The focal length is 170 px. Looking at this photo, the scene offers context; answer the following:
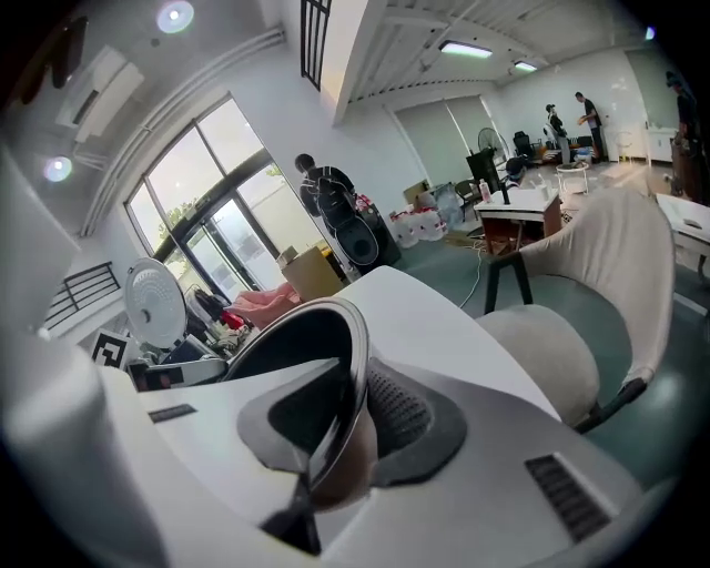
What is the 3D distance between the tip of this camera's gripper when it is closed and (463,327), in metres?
0.207

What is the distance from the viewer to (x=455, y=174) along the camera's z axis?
300.0 cm

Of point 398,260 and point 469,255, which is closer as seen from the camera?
point 469,255

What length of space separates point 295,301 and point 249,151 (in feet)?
9.449

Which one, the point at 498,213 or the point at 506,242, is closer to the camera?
the point at 498,213

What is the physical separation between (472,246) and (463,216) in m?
1.528

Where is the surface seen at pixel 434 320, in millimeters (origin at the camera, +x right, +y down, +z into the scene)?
(136, 73, 268)

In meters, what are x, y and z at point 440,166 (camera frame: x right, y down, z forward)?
(1.782, -2.295, 2.895)

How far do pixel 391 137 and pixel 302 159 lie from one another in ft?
7.135

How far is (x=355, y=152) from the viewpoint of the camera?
2.509 m

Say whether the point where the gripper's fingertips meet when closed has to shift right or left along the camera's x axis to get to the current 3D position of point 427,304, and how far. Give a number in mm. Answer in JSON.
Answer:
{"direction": "right", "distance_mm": 147}

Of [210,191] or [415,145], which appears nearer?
[210,191]

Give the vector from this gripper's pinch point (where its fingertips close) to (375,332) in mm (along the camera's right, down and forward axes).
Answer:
(47, 56, 216)

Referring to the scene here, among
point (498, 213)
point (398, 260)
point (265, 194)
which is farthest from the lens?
point (265, 194)

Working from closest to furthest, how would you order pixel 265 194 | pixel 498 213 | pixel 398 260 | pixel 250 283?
pixel 498 213 → pixel 398 260 → pixel 265 194 → pixel 250 283

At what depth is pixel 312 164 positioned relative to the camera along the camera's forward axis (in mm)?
1422

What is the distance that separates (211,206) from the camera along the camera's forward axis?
7.905ft

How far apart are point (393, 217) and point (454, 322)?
2.399 m

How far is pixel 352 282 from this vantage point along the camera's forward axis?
2.638m

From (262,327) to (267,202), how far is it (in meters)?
2.253

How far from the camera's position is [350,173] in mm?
2604

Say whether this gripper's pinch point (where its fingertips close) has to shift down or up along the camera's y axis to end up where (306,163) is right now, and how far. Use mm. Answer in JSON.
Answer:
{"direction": "up", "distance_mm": 1146}

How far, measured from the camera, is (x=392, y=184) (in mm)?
2806

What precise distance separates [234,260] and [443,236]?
145.27 inches

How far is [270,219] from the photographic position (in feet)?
9.202

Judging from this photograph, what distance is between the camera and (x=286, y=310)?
170.9 cm

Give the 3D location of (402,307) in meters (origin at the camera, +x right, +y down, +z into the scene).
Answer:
(0.099, 0.064, 0.342)
